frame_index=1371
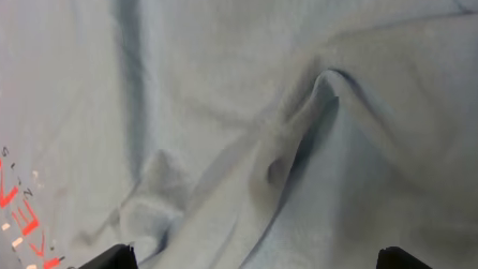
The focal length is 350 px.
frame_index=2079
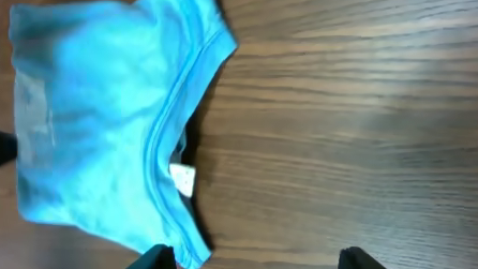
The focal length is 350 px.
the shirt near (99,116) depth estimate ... 29.6 cm
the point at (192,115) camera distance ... 29.8 cm
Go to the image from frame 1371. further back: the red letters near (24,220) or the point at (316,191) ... the red letters near (24,220)
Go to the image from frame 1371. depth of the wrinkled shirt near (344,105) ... 13.3 cm
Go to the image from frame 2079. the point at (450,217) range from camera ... 21.0 cm
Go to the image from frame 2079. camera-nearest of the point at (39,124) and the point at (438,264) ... the point at (438,264)
